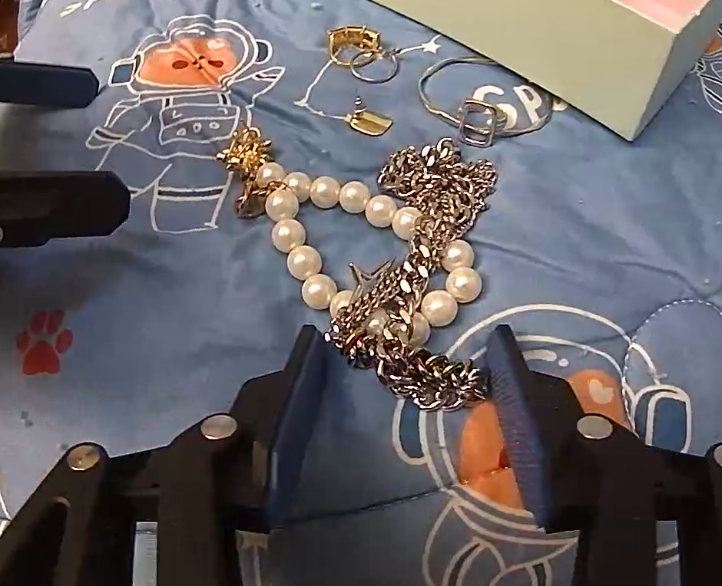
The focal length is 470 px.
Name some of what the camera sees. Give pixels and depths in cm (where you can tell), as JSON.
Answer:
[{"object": "gold ring", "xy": [350, 38]}, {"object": "silver bangle", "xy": [473, 97]}, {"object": "small gold tag", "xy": [371, 120], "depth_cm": 16.0}, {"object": "pearl bracelet", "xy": [327, 219]}, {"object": "silver chain", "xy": [421, 273]}]

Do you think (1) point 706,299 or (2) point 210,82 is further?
(2) point 210,82

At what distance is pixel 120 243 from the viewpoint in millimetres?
133

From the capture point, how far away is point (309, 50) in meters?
0.183

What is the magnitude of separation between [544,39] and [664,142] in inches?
2.46

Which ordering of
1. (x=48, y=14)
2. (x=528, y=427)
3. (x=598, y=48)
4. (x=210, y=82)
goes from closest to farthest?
(x=528, y=427)
(x=598, y=48)
(x=210, y=82)
(x=48, y=14)

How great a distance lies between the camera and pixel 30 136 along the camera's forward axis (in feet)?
0.521

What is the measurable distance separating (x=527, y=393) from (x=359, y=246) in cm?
6.7

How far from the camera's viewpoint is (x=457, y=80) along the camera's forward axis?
170 millimetres

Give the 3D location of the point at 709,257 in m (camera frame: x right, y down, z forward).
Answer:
(0.115, -0.007, 0.126)

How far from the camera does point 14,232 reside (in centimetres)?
9.0

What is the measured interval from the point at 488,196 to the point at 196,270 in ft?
0.300

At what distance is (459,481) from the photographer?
0.106 m

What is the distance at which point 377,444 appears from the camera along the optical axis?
0.111 meters

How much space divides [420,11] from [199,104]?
106 millimetres

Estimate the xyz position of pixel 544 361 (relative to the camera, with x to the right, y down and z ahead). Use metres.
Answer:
(0.048, 0.019, 0.118)

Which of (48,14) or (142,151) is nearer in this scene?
(142,151)

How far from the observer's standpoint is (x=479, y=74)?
0.171 metres
